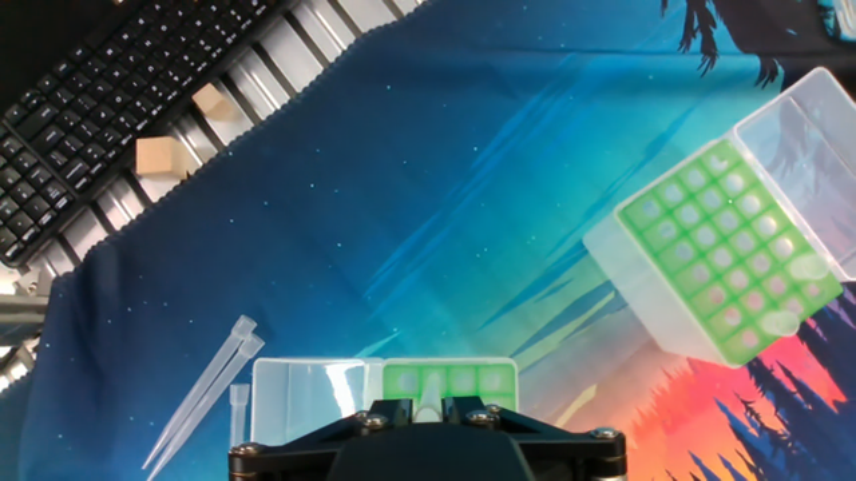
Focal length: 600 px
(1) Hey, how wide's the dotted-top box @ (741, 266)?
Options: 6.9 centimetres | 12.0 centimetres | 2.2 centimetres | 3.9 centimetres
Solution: 12.0 centimetres
